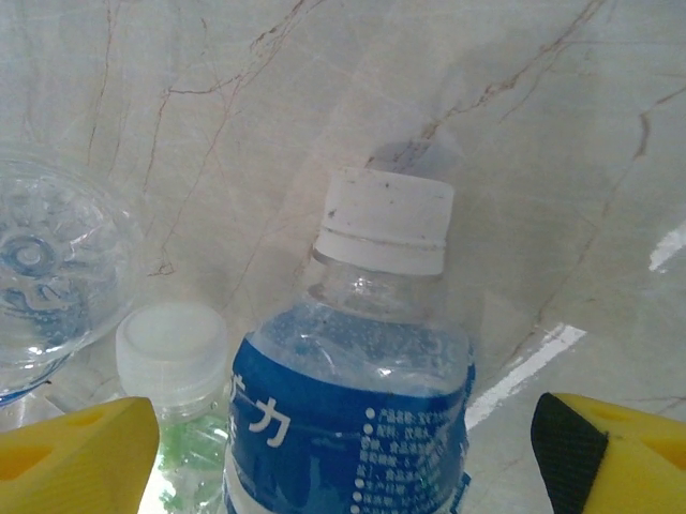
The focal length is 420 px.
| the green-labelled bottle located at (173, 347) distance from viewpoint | 12.0 centimeters |
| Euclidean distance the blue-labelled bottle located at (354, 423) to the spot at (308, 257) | 6.6 centimeters |
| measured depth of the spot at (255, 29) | 11.6 centimeters |
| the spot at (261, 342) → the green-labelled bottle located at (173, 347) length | 4.2 centimeters |
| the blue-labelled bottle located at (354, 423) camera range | 7.9 centimeters |
